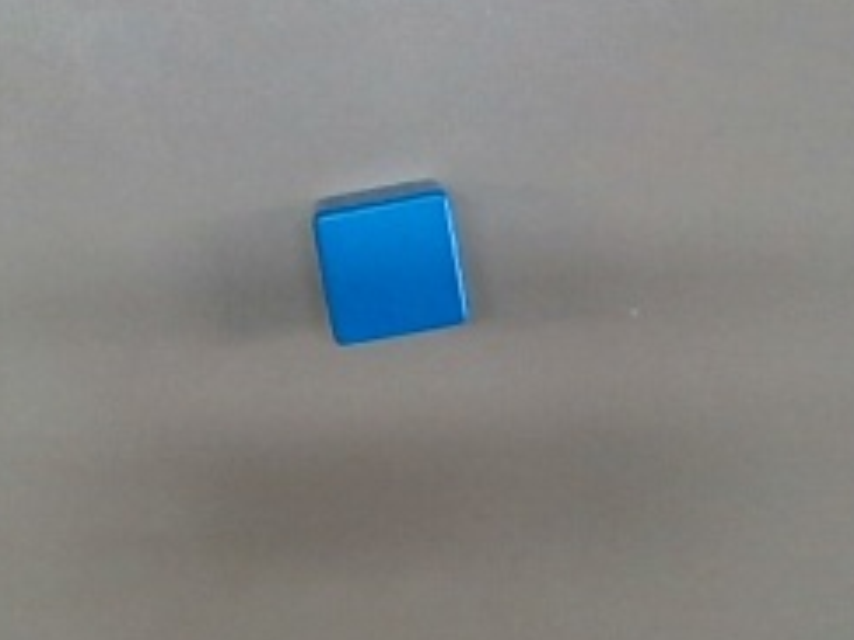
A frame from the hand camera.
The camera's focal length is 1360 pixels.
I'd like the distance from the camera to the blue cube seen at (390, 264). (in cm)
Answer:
49.1
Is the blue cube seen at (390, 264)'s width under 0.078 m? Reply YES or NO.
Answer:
YES
